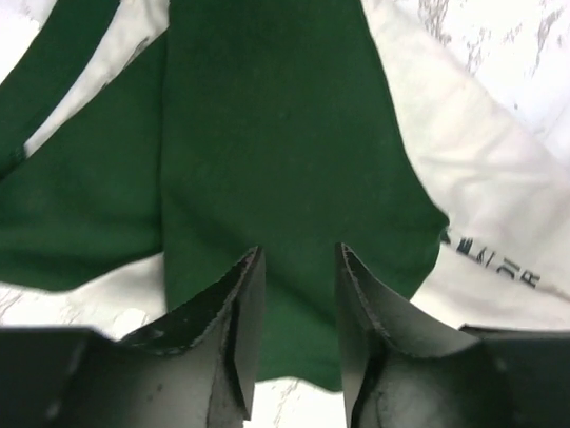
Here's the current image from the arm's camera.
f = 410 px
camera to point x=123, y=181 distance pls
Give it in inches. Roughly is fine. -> 9 inches.
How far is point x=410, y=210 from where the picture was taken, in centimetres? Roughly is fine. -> 30 centimetres.
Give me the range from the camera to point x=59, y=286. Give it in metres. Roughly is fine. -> 0.23 metres.
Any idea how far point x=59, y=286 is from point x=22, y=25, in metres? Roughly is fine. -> 0.13 metres.
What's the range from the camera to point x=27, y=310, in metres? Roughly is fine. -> 0.24 metres.
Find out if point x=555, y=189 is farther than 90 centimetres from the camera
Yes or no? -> No.
